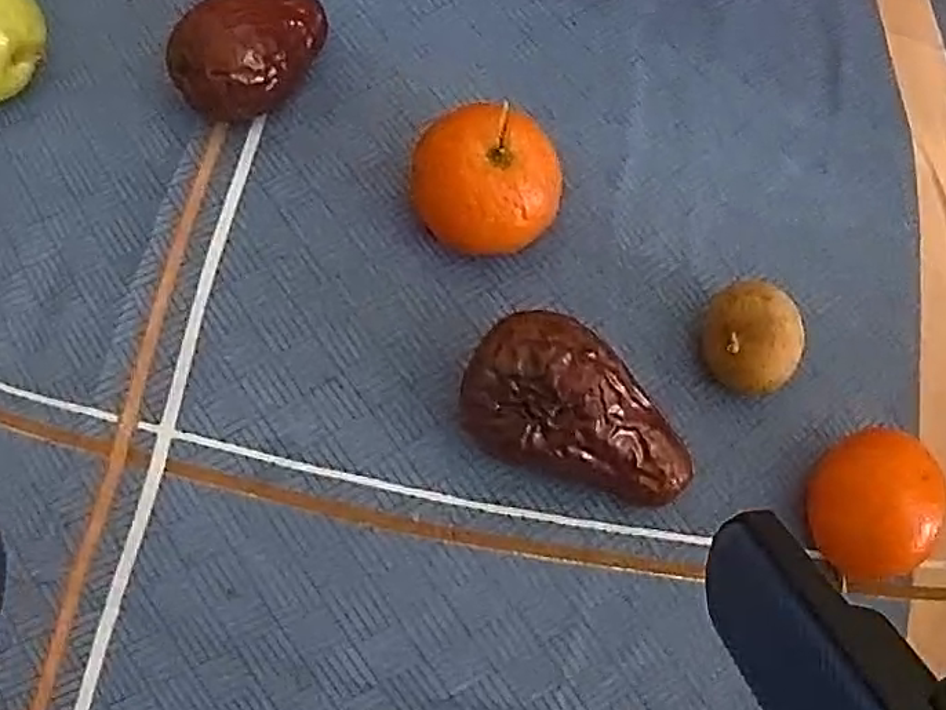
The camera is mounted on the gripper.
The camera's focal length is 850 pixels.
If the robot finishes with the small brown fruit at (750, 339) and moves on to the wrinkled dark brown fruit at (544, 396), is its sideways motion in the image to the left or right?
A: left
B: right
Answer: A
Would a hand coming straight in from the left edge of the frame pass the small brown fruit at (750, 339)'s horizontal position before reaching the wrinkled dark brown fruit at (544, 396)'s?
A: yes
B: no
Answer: B
